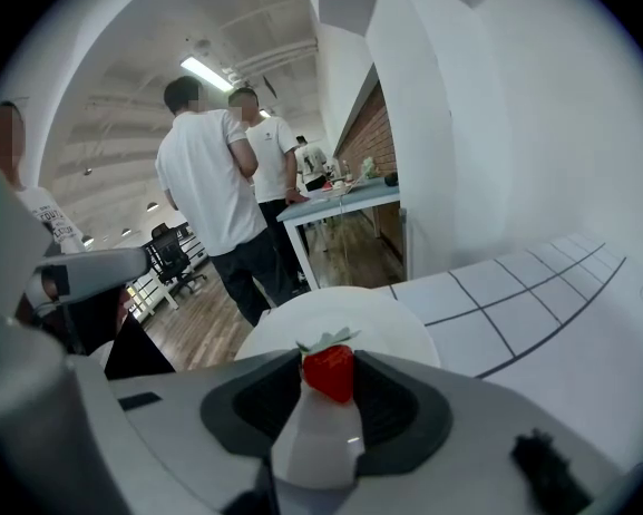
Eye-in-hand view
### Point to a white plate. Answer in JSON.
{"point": [399, 327]}

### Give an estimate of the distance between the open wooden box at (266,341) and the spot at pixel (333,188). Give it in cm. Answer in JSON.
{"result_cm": null}

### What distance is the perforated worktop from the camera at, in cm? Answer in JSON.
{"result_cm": null}

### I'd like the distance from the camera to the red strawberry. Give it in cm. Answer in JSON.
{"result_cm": 8.9}

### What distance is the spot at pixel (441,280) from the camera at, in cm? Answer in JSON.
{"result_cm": 15.3}

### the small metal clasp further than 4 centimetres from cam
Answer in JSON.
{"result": null}

